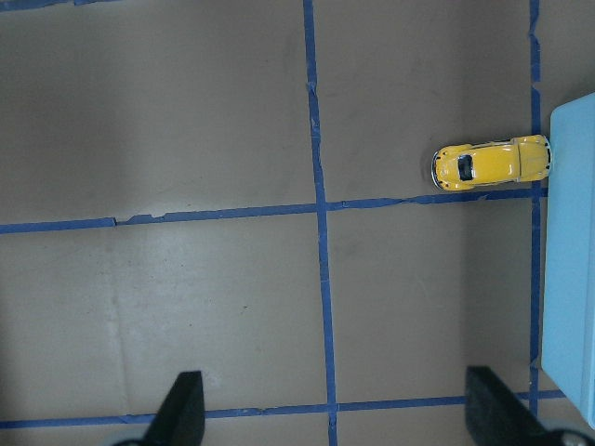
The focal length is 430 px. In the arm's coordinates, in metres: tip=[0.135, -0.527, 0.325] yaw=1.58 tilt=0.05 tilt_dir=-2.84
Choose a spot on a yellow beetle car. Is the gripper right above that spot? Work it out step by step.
Yellow beetle car: pixel (461, 167)
Where the gripper would land: (315, 255)
Error right in the picture: about 0.152 m
Error up in the picture: about 0.093 m
Picture right, in the arm's axes = (cos(yaw), sin(yaw)) = (cos(1.58), sin(1.58)) = (-0.009, 1.000)
Picture up, in the arm's axes = (-sin(yaw), cos(yaw)) = (-1.000, -0.009)
Move = error right * picture right + error up * picture up = 0.152 * (-0.009, 1.000) + 0.093 * (-1.000, -0.009) = (-0.094, 0.151) m
New position = tip + move = (0.135, -0.527) + (-0.094, 0.151) = (0.041, -0.376) m
Length of the move = sqrt((-0.094)^2 + 0.151^2) = 0.178 m
Lined up (within 0.02 m)? 0.178 >= 0.02, so no
